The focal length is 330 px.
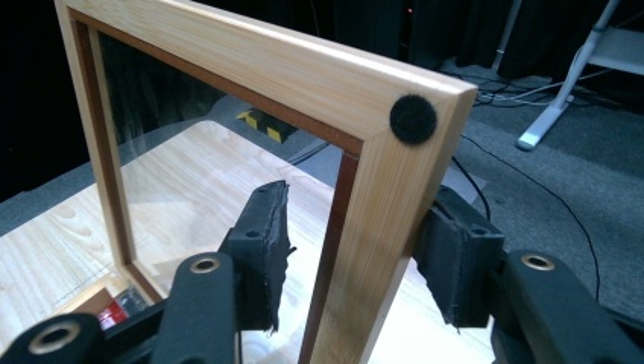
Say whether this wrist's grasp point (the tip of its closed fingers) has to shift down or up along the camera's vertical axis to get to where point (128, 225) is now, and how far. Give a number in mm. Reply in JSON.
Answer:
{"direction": "down", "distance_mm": 26}

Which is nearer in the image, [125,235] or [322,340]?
[322,340]

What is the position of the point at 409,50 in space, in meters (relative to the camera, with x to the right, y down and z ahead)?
(0.388, -0.579, 1.452)

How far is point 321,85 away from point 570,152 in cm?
166.3

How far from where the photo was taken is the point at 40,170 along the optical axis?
1157 millimetres

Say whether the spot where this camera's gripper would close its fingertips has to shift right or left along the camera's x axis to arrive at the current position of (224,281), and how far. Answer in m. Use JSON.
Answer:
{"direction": "left", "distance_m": 0.027}

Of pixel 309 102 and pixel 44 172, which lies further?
pixel 44 172

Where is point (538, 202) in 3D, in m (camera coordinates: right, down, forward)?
(0.793, 0.076, 1.199)

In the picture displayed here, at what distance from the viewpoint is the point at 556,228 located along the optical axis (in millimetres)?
1121

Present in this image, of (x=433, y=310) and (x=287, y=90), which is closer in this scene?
(x=287, y=90)

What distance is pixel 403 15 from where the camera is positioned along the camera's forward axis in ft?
4.418

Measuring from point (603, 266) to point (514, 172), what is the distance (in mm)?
435

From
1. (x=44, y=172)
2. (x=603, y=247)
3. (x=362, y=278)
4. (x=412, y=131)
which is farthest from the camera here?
(x=44, y=172)

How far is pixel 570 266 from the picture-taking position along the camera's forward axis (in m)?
1.024

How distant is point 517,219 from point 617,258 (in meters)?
0.293

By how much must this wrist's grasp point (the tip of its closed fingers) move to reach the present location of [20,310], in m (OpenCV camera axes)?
(-0.326, 0.129, 0.234)

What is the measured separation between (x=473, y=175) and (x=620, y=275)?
53.8 centimetres

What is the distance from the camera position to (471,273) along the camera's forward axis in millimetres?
71

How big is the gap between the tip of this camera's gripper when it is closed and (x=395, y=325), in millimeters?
248

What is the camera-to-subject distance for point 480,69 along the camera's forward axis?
1.870 m

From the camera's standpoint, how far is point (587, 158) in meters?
1.339

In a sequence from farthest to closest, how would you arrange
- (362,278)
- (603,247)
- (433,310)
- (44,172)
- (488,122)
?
1. (488,122)
2. (44,172)
3. (603,247)
4. (433,310)
5. (362,278)

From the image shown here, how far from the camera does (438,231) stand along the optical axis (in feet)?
0.250

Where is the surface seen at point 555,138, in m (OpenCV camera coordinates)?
(1.022, -0.189, 1.433)

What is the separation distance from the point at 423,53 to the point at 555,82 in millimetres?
718

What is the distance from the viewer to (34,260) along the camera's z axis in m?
0.389
